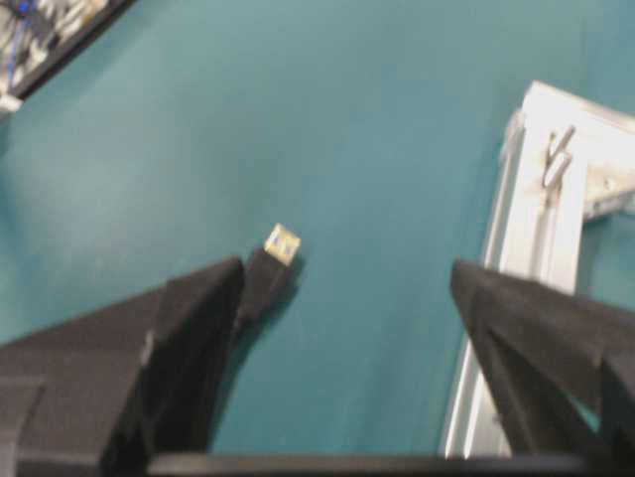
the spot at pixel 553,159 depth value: 250 millimeters
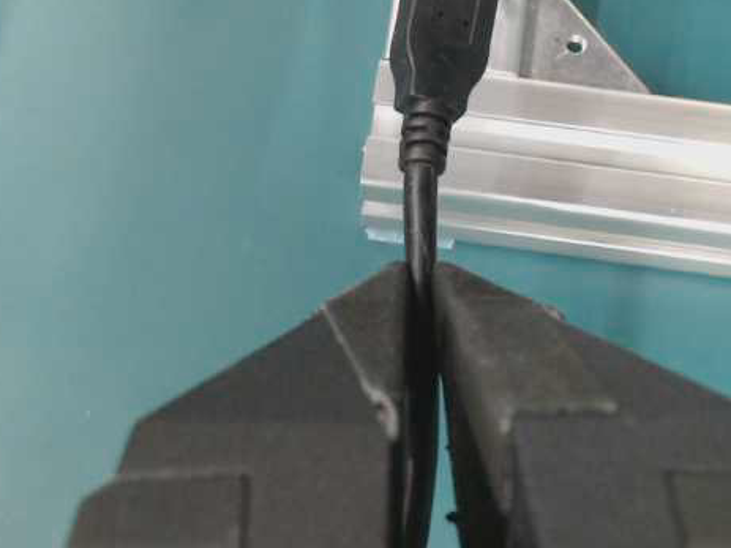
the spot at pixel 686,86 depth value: 255 millimeters
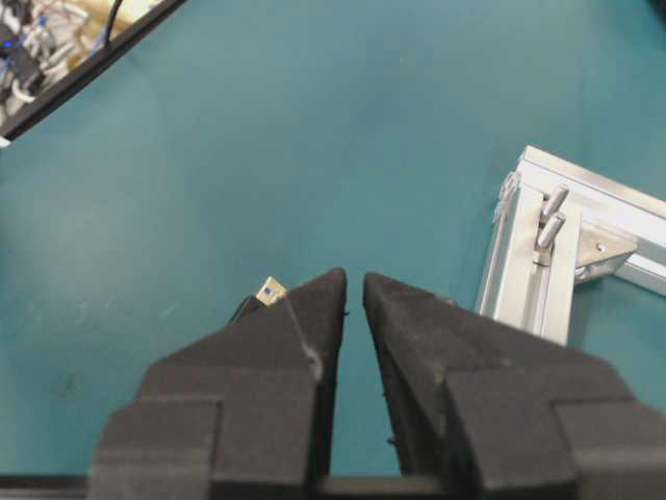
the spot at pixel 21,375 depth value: 221 millimeters
